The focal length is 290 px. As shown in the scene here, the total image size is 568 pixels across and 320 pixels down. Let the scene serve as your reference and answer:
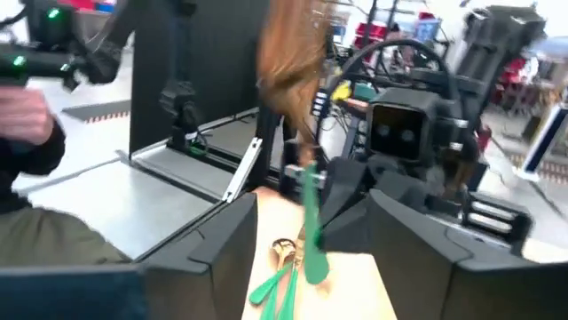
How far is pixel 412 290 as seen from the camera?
0.075 meters

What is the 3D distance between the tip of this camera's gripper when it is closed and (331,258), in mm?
408

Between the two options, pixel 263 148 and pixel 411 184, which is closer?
pixel 411 184

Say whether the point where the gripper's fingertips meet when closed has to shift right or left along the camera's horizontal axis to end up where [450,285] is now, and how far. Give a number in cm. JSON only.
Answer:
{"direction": "right", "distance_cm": 2.5}

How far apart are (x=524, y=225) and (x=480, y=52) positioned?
0.249m

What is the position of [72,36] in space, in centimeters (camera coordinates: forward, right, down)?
(45.6, -33.3, -19.9)

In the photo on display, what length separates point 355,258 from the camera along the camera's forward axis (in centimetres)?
49.2

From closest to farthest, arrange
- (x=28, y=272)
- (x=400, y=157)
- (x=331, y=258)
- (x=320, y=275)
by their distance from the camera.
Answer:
(x=28, y=272), (x=320, y=275), (x=400, y=157), (x=331, y=258)

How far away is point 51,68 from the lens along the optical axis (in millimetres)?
439

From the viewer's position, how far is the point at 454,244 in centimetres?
6.6

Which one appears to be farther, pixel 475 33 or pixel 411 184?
pixel 475 33

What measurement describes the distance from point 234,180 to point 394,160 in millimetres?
456

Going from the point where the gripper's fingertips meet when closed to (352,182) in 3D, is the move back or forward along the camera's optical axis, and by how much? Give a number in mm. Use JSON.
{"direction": "forward", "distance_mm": 82}

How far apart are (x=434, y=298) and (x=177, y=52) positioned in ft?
2.410

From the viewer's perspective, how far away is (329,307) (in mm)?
394

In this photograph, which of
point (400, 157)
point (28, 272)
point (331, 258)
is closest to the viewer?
point (28, 272)

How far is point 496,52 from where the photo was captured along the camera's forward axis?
33.7 cm

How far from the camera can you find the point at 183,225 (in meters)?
0.570

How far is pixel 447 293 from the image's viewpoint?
2.42 inches

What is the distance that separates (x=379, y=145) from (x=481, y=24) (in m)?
0.258

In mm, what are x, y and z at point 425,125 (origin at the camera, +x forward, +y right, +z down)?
(198, 99, -24)

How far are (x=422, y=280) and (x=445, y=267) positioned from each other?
0.035 ft

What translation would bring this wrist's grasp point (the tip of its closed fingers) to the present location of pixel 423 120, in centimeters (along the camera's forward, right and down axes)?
(8.8, 8.7, -4.6)

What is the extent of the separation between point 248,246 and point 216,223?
0.066 feet

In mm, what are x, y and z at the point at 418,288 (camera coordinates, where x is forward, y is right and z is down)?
(72, 34, 32)

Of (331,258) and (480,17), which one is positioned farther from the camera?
(331,258)

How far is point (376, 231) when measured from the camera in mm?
95
